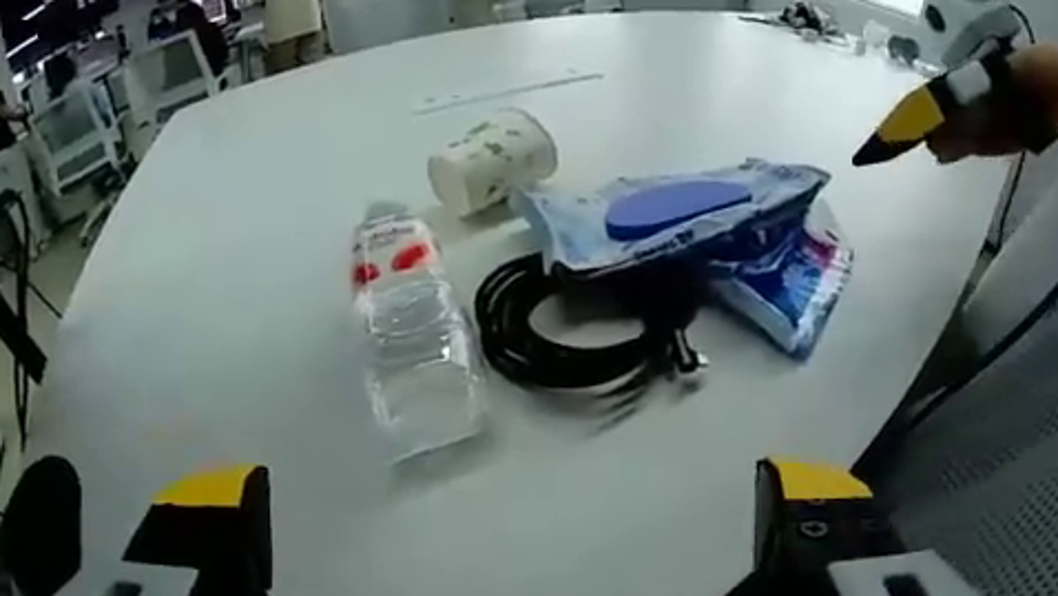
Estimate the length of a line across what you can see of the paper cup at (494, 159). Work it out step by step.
Physical size ≈ 9.8 cm
Endpoints: (434, 194), (546, 131)
Size in the image = √((546 - 434)² + (194 - 131)²) = 129 px
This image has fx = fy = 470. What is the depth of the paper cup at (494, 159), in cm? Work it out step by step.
Depth = focal length · physical size / size in the image = 470 · 9.8 / 129 = 35.7 cm
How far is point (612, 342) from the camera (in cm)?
24.9
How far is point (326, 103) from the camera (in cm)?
66.2
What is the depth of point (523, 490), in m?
0.185
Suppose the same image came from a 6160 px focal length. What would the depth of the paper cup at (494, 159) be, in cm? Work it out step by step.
Depth = focal length · physical size / size in the image = 6160 · 9.8 / 129 = 468.0 cm
